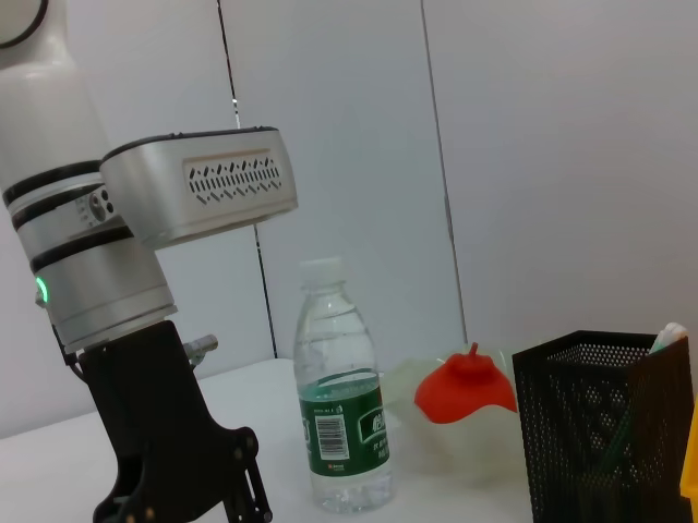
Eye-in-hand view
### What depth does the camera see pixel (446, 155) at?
70.0 cm

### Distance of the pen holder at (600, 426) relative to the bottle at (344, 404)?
17.1 cm

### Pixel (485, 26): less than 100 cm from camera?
Yes

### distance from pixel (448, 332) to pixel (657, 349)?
36.2 cm

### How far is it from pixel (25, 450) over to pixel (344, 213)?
45.2 cm

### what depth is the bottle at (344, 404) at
45.2 cm

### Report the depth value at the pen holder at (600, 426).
35.1 cm

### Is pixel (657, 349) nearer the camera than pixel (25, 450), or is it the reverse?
Pixel (657, 349)

